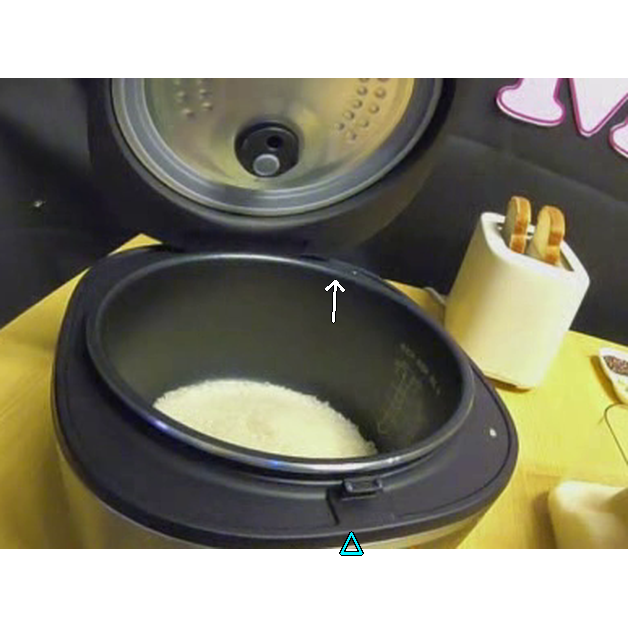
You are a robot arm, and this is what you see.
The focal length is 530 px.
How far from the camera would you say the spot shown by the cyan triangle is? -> Depth: 165 millimeters.
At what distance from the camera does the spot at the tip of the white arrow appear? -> I'd say 348 millimeters.
